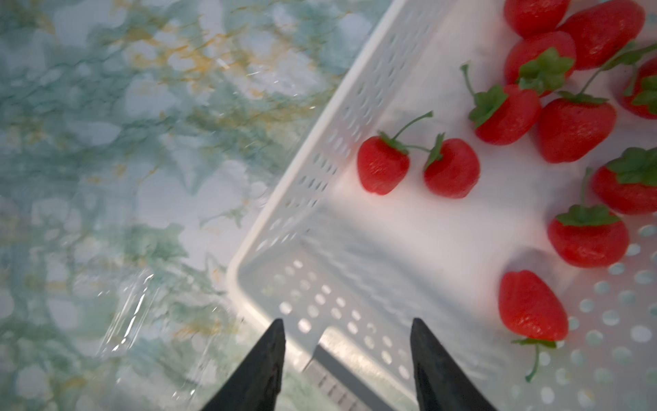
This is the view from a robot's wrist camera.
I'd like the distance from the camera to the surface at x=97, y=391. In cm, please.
23 cm
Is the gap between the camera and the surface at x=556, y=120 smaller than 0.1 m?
No
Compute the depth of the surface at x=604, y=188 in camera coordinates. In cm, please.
16 cm
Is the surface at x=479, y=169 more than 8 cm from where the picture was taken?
Yes
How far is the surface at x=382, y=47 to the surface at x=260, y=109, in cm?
13 cm
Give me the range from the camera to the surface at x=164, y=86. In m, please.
0.23 m
